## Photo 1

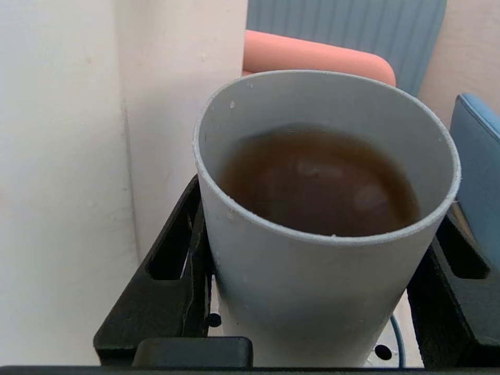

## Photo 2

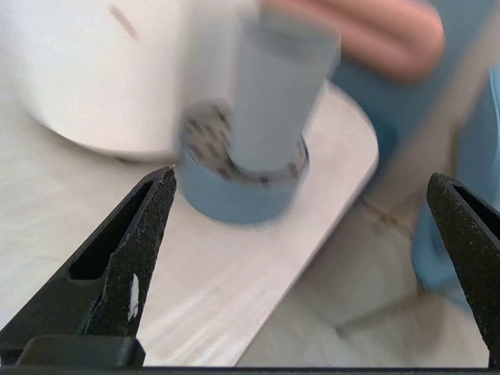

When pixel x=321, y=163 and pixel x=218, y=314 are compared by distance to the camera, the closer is pixel x=218, y=314.
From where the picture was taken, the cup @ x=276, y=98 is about 0.25 meters away.
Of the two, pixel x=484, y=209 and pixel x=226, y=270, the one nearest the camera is pixel x=484, y=209.
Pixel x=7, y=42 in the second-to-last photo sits 0.09 meters from the camera.
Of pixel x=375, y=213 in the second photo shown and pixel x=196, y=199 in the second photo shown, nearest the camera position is pixel x=196, y=199 in the second photo shown.
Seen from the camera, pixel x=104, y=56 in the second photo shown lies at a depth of 0.27 meters.
